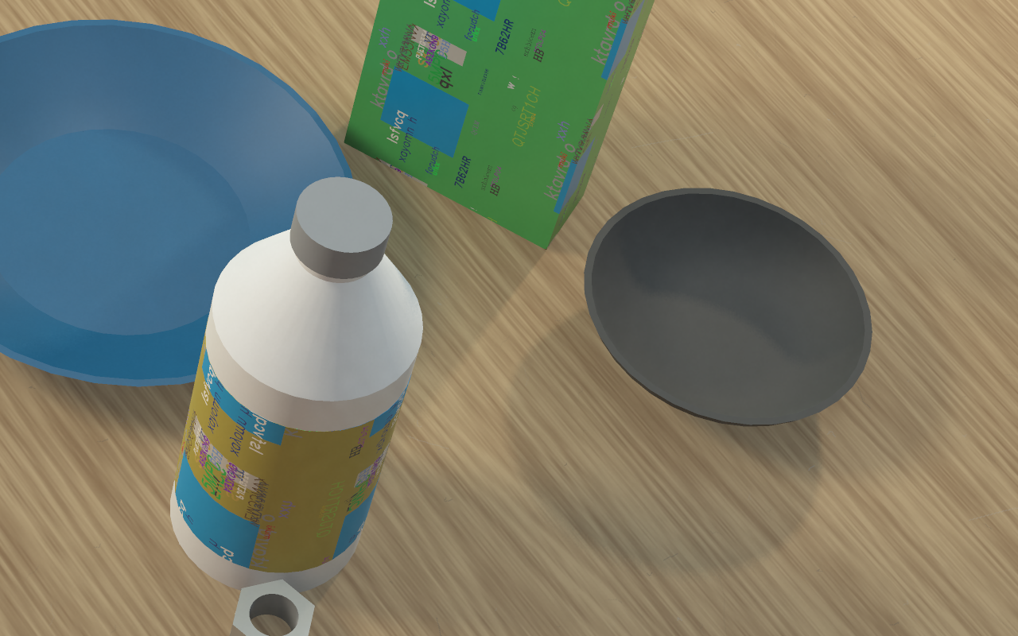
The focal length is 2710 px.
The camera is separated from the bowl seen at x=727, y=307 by 105.7 cm.
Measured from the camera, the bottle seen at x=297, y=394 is 84.6 cm away.
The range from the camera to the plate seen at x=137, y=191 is 102.9 cm.
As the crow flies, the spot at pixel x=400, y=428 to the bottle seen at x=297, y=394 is 15.0 cm.
